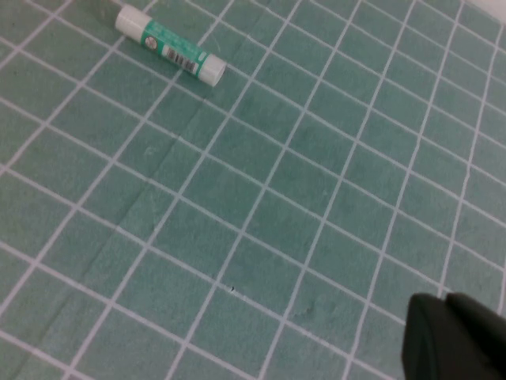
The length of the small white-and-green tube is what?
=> 3.2 inches
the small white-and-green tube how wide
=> 0.7 inches
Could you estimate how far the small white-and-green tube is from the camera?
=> 13.0 inches
